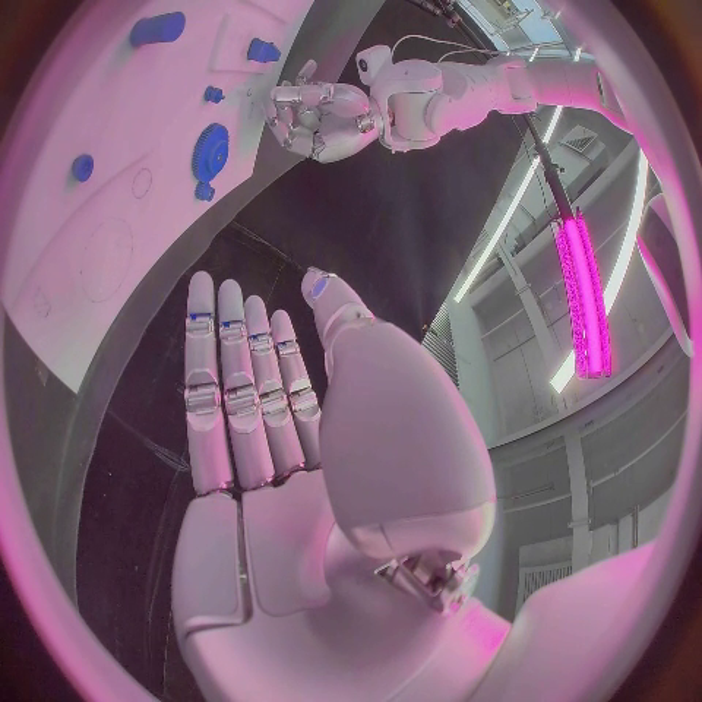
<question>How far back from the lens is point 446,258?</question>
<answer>Approx. 1.132 metres.</answer>
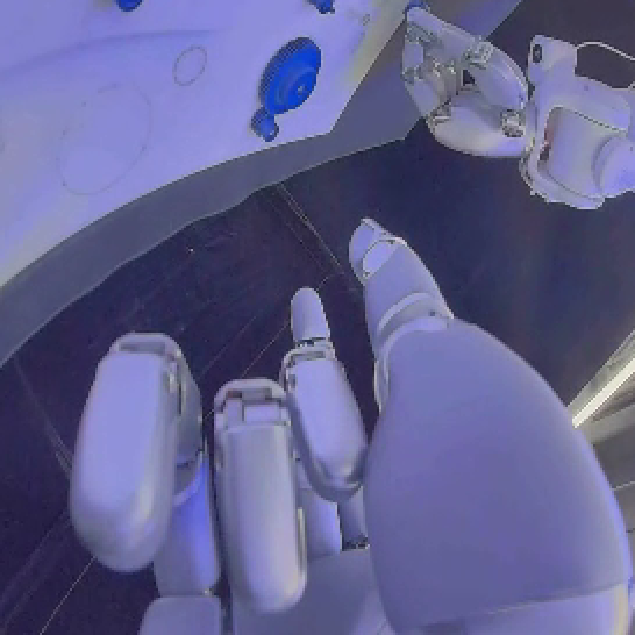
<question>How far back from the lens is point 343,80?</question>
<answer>Approx. 0.338 metres.</answer>
